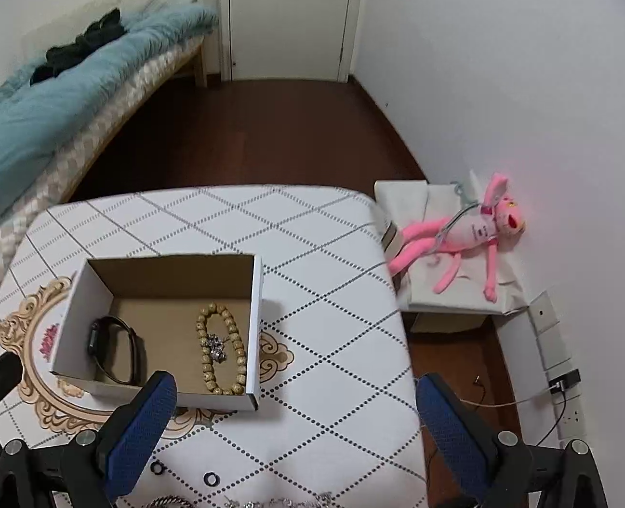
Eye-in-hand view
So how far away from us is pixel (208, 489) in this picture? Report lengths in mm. I'd say 177 mm.
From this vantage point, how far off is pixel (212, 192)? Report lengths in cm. Pixel (212, 192) sits about 39.6 cm away.
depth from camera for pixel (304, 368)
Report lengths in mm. 258 mm, roughly.
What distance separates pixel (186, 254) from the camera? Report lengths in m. It's 0.239 m away.
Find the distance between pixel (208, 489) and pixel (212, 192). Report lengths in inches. About 14.2 in.
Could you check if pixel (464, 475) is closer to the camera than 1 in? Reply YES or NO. NO
